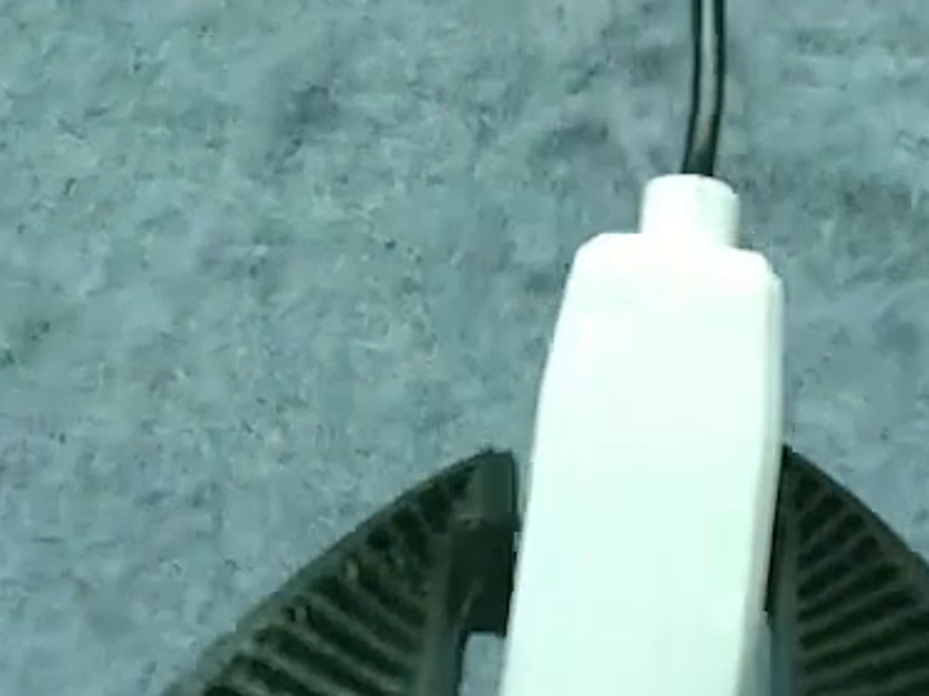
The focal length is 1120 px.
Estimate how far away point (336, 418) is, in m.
0.186
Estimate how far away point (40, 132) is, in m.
0.228
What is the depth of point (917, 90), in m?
0.167
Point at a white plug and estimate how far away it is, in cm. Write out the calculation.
Location: (634, 632)
Edge pixels: (530, 475), (774, 508)
Size in the image = sqrt((774 - 530)^2 + (508 - 475)^2) = 246 px
True size: about 2.4 cm
Distance from the camera = focal length * true size / size in the image = 1120 * 2.4 / 246 = 10.9 cm
